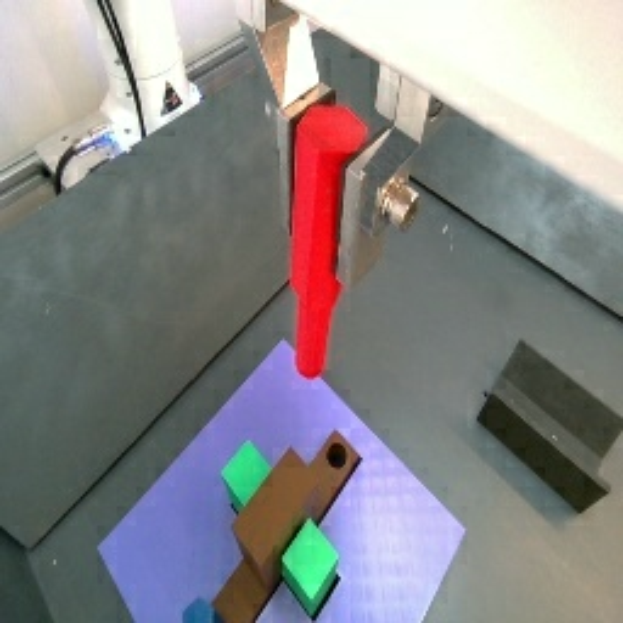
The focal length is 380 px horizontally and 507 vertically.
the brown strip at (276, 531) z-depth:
26.0 centimeters
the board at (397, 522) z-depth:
34.0 centimeters
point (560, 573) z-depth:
36.7 centimeters
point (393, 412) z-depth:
45.1 centimeters
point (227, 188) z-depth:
49.0 centimeters
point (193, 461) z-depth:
36.7 centimeters
